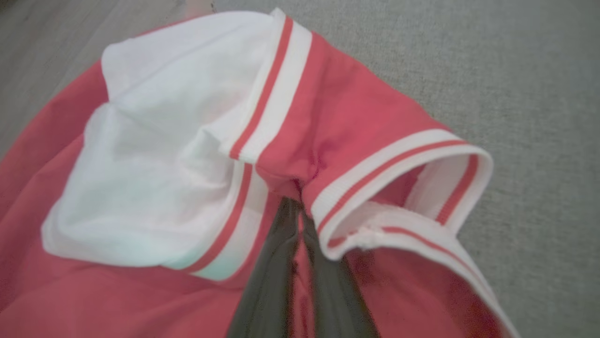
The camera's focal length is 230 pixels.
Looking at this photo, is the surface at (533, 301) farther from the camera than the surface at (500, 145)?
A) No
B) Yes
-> A
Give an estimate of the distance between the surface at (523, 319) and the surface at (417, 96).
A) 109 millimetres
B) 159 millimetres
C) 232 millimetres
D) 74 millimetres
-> A
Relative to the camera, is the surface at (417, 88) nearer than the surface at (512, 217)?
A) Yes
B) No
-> B
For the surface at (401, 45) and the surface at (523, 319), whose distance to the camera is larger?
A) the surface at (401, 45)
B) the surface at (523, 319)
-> A
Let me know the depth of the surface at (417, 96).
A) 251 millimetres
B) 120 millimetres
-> B
